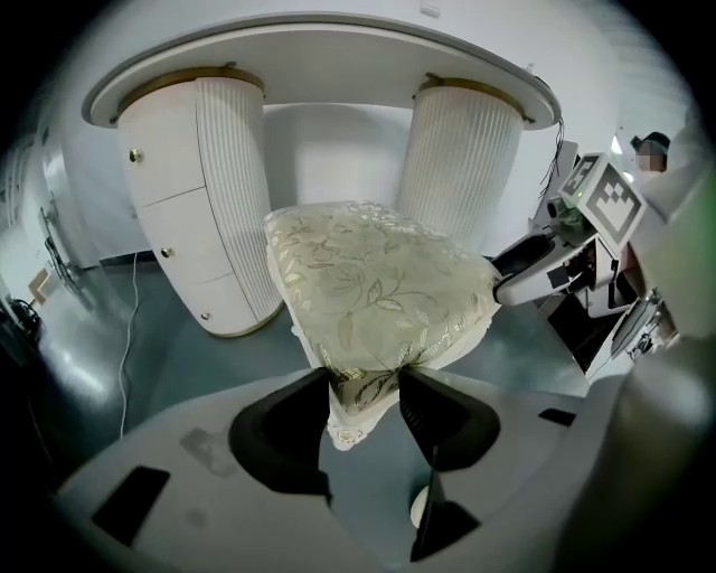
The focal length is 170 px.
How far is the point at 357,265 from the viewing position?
13.1 cm

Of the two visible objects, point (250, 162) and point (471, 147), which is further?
point (250, 162)

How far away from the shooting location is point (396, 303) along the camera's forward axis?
0.11 meters

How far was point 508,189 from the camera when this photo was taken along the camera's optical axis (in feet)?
2.34

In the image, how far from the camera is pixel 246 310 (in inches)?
18.30

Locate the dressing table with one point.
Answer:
[335, 67]

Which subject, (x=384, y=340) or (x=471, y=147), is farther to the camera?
(x=471, y=147)

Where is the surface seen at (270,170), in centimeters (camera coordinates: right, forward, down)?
(-39.9, 60.2, -49.9)

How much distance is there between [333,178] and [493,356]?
38.42 inches

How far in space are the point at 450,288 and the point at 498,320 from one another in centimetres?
76.0

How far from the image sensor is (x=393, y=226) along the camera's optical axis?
0.18 meters

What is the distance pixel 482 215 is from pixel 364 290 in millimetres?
432

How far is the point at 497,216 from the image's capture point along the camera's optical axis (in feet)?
2.73

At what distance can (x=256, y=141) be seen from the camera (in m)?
0.30

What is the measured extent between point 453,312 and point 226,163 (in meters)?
0.46

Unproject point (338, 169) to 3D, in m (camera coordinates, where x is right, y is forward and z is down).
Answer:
(-0.101, 0.645, -0.500)

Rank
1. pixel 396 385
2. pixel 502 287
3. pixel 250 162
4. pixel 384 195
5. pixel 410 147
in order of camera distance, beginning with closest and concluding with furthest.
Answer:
pixel 396 385, pixel 502 287, pixel 250 162, pixel 410 147, pixel 384 195

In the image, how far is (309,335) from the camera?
0.332ft
